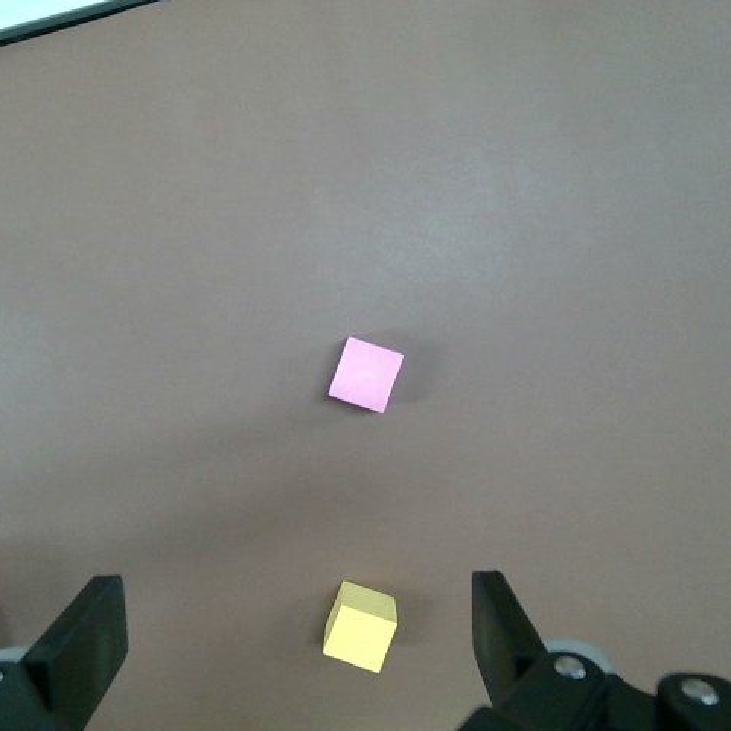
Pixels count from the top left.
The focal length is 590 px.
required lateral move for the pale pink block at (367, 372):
Right
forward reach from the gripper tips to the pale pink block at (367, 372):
43 centimeters
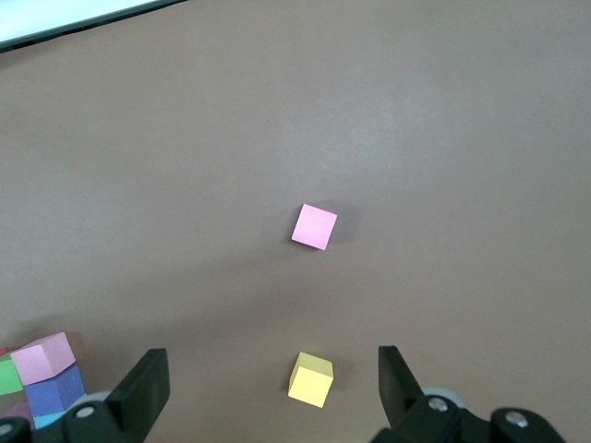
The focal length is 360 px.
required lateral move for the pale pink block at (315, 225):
Right
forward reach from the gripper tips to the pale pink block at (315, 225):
43 centimeters
